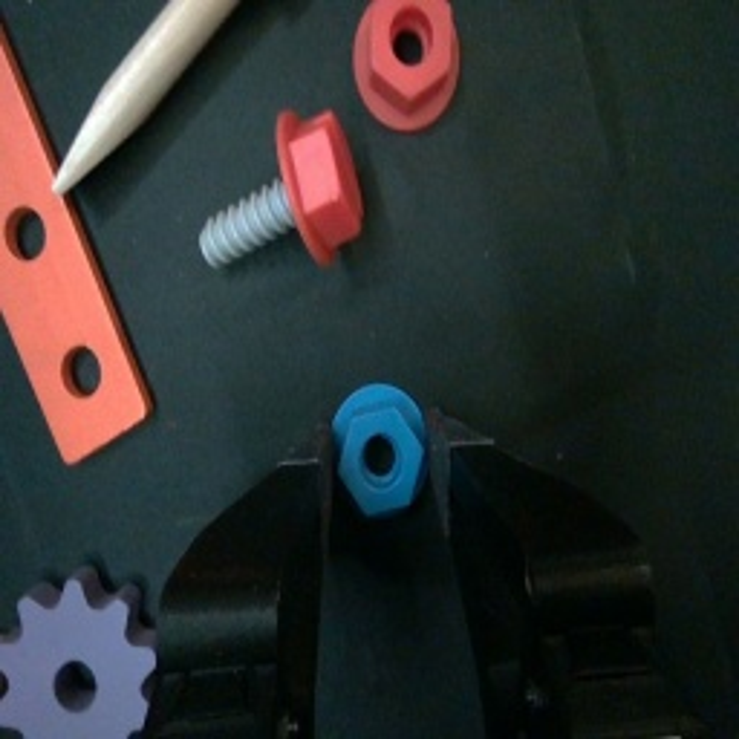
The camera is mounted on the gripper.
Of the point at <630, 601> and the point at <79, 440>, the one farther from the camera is the point at <79, 440>.
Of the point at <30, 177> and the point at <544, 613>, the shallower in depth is the point at <544, 613>.
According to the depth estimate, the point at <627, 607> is 7.1 cm from the camera.
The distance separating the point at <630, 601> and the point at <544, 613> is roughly 1.4 cm.
